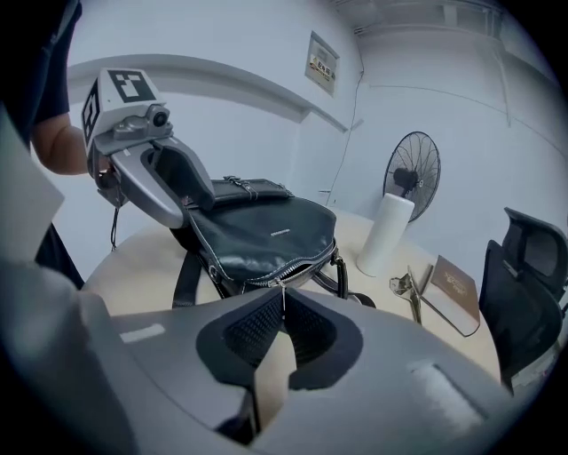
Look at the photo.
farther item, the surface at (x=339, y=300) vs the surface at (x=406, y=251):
The surface at (x=406, y=251)
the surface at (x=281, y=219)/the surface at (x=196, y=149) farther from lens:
The surface at (x=196, y=149)
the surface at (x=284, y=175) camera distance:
47 in
